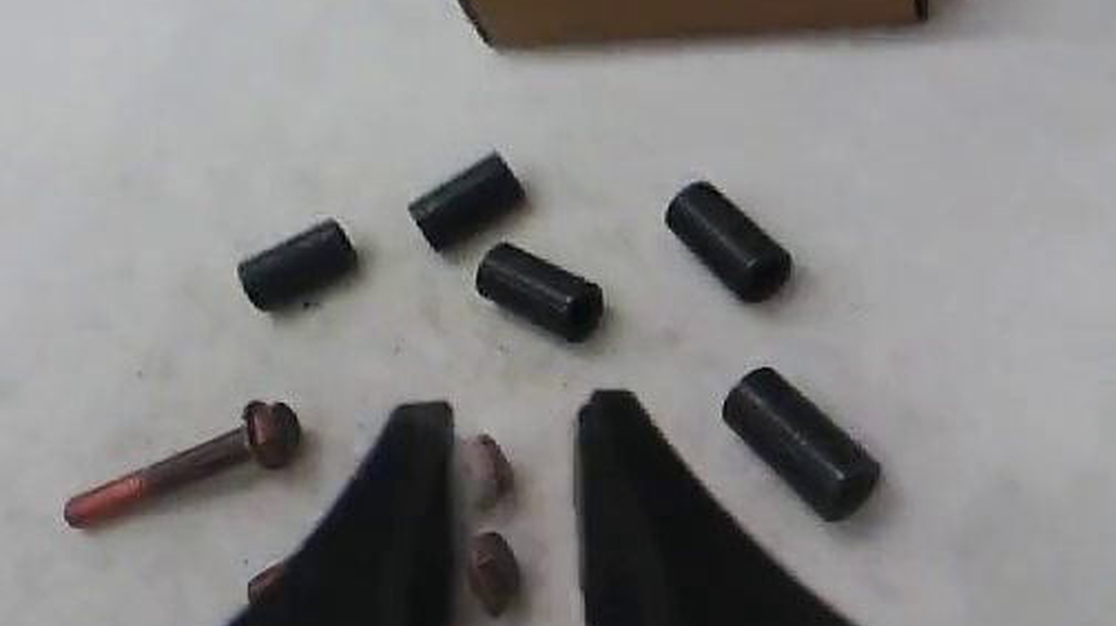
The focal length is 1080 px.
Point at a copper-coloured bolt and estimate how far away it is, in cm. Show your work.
Location: (492, 569)
Edge pixels: (476, 539), (509, 604)
Size in the image = sqrt((509 - 476)^2 + (604 - 539)^2) = 73 px
True size ≈ 1.6 cm
Depth = focal length * true size / size in the image = 1080 * 1.6 / 73 = 23.7 cm
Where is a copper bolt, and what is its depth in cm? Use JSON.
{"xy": [266, 436], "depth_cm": 28.9}
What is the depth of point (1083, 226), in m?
0.264
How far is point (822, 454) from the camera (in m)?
0.233
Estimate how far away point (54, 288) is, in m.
0.366
